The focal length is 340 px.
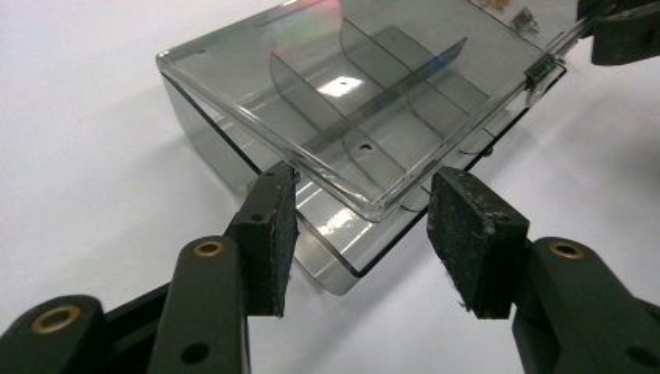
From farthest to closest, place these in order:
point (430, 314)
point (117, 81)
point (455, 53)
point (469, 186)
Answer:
1. point (455, 53)
2. point (117, 81)
3. point (430, 314)
4. point (469, 186)

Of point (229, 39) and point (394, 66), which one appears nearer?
point (229, 39)

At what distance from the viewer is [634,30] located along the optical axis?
154 millimetres

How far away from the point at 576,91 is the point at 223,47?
0.260 metres

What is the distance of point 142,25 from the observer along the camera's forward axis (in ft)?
0.718

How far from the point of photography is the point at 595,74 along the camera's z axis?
0.894ft

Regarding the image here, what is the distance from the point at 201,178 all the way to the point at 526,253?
14.7cm

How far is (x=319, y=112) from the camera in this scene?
188 mm

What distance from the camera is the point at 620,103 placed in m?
0.258

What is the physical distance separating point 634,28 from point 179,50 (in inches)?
8.11

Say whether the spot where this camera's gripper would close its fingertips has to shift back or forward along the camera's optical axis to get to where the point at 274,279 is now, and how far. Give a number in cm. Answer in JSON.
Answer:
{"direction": "back", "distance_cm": 3.6}

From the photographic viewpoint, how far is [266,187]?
8.7cm

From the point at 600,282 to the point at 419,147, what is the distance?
14.4 centimetres

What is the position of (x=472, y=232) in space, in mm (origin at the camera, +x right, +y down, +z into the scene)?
(31, 10, 74)

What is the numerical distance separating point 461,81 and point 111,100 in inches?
8.17

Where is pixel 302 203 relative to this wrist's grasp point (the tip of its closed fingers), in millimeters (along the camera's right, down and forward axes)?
(-24, 6, 58)

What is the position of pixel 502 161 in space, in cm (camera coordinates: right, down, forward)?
(10.7, -1.6, 21.0)

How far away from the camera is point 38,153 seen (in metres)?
0.164

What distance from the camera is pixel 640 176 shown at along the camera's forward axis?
0.728 feet

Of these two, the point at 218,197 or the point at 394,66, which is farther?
the point at 394,66

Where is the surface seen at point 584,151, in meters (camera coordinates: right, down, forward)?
(0.172, -0.024, 0.226)

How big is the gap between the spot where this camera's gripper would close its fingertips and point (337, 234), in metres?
0.057

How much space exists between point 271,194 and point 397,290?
9.9cm

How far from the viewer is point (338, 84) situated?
8.17 inches

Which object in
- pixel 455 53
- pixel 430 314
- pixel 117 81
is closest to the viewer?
pixel 430 314

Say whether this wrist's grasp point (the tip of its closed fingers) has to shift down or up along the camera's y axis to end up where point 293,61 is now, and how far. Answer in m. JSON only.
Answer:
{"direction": "up", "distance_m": 0.075}

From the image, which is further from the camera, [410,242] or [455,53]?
[455,53]
